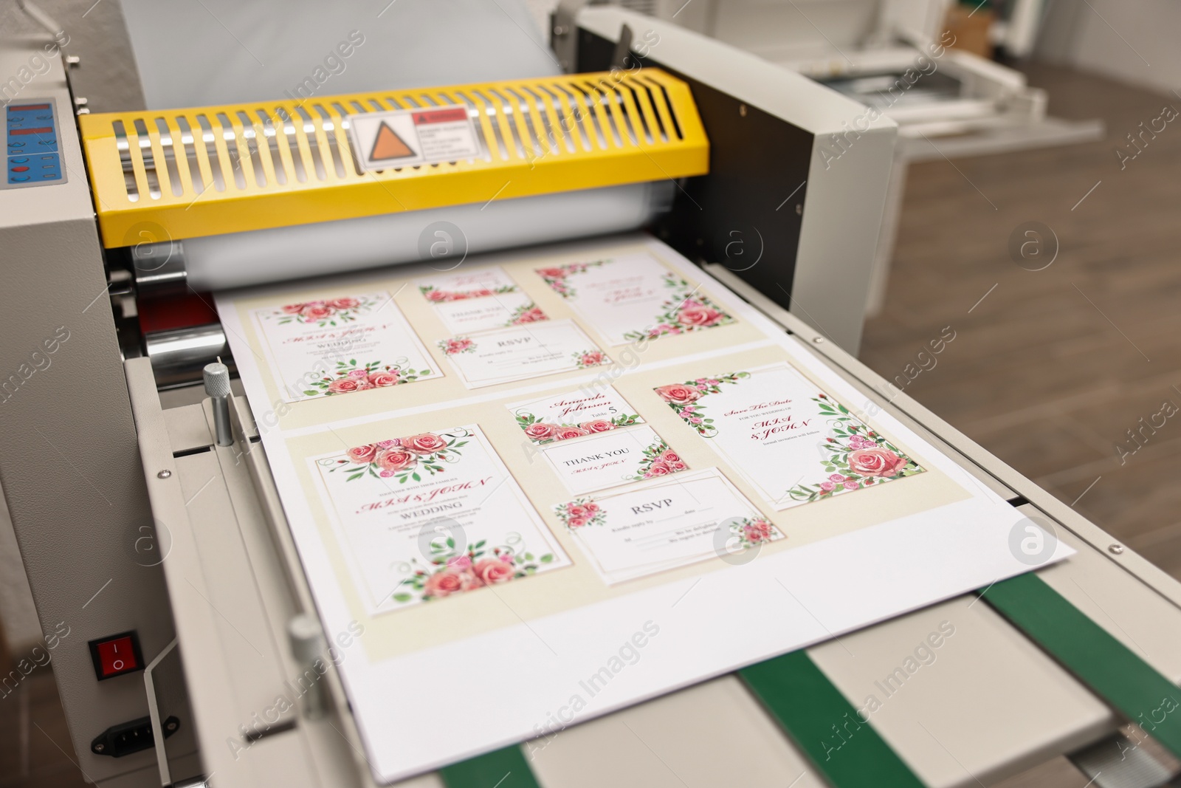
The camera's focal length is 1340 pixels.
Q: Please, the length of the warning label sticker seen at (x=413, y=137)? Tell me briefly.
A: Approximately 93mm.
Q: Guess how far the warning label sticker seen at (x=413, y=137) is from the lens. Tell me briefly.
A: 976mm from the camera.
